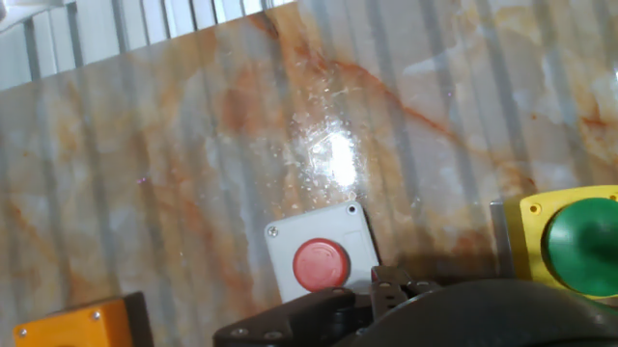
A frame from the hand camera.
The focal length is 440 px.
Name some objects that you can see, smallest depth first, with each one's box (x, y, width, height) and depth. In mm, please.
white box red button: [265, 201, 114, 102], 275 mm
orange box: [14, 299, 118, 48], 322 mm

